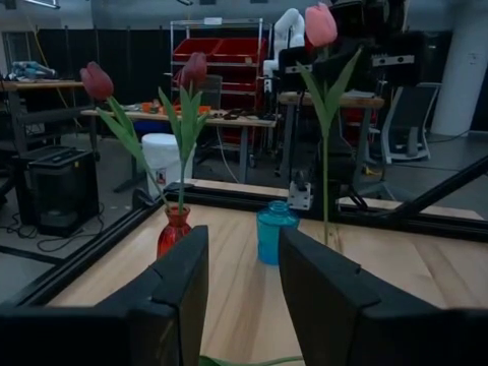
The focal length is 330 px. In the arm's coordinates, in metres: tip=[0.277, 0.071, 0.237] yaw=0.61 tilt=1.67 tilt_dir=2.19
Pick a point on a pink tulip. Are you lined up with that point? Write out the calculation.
Pink tulip: pixel (320, 21)
Spot straight below the gripper: below the image
Error right in the image ~ 0.110 m
Error up in the image ~ 0.341 m
Image right, in the arm's axes = (cos(yaw), sin(yaw)) = (cos(0.61), sin(0.61)) = (0.820, 0.573)
Image up, in the arm's axes = (-sin(yaw), cos(yaw)) = (-0.573, 0.820)
Move = error right * image right + error up * image up = 0.110 * (0.820, 0.573) + 0.341 * (-0.573, 0.820) = (-0.105, 0.343) m
Goal = tip + move = (0.277, 0.071) + (-0.105, 0.343) = (0.172, 0.414) m
Length of the move = sqrt((-0.105)**2 + 0.343**2) = 0.359 m
Lined up (within 0.02 m)? 0.359 >= 0.02, so no
